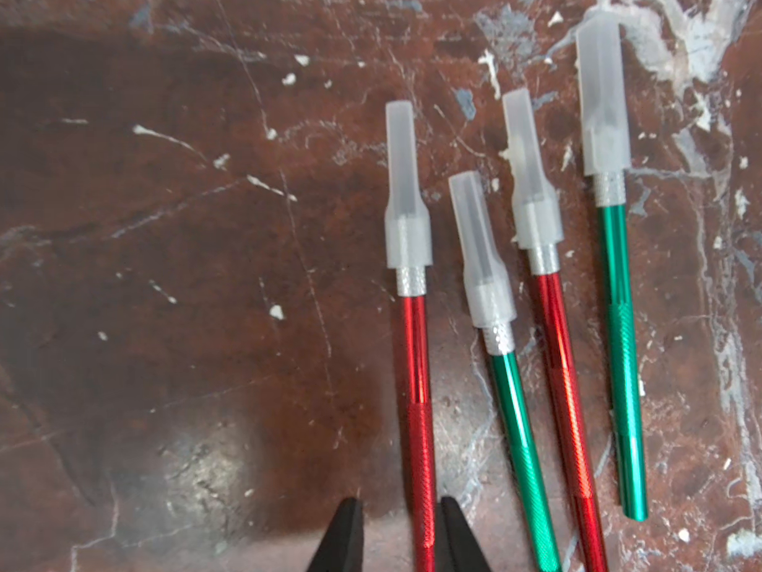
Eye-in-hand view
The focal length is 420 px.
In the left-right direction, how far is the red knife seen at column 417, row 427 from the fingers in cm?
right 0.6
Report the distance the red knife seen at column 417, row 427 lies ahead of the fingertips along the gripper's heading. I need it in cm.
2.6
